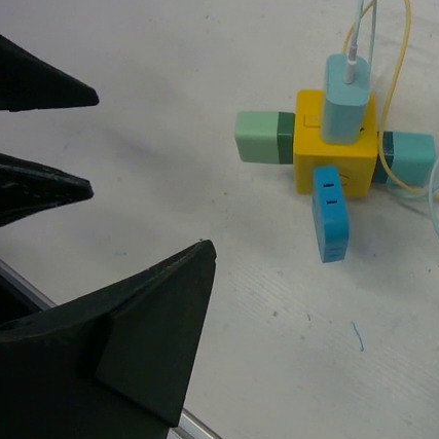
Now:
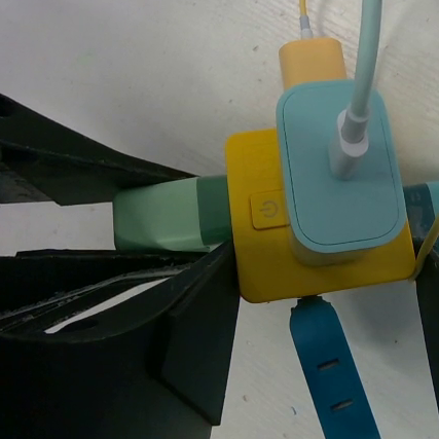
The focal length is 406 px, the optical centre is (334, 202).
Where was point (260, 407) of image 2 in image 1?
[285, 320]
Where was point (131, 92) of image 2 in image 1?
[213, 129]
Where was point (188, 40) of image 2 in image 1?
[249, 98]
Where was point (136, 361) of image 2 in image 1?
on the gripper
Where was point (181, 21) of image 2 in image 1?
[246, 89]
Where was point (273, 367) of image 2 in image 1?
[294, 288]
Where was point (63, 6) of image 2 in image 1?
[177, 89]
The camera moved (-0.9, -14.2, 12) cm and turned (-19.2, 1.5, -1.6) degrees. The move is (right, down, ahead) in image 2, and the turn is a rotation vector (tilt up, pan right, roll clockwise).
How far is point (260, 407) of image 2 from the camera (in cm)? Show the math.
Match in image 1: (285, 320)
Lens distortion: small
Without the rotation = (285, 320) rotated by (19.2, -1.5, 1.6) degrees = (275, 179)
Disparity in y = 179 - 407 = -228 px
Pixels from centre = 179 - 202 = -23 px
Depth = (focal length · move down - pixels from centre · move ahead) / disparity = (406 · (-14.2) - (-23) · 12) / (-228) = (-5765.2 - (-276)) / (-228) = -5489.2 / (-228) = 24.1 cm
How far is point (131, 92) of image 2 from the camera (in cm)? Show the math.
Match in image 1: (213, 129)
Lens distortion: small
Without the rotation = (213, 129) rotated by (19.2, -1.5, 1.6) degrees = (189, -32)
Disparity in y = -32 - 92 = -124 px
Pixels from centre = -32 - 202 = -234 px
Depth = (focal length · move down - pixels from centre · move ahead) / disparity = (406 · (-14.2) - (-234) · 12) / (-124) = (-5765.2 - (-2808)) / (-124) = -2957.2 / (-124) = 23.8 cm
